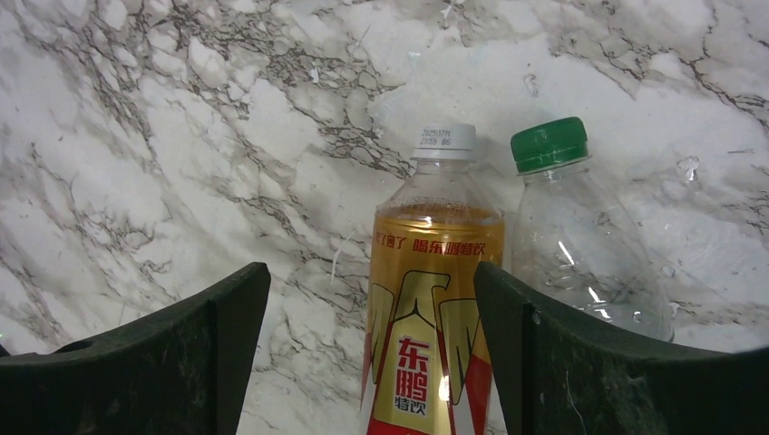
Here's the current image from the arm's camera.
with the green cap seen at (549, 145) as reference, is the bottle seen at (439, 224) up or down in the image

down

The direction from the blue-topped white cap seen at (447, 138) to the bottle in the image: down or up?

down

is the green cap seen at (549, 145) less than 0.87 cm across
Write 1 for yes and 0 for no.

0

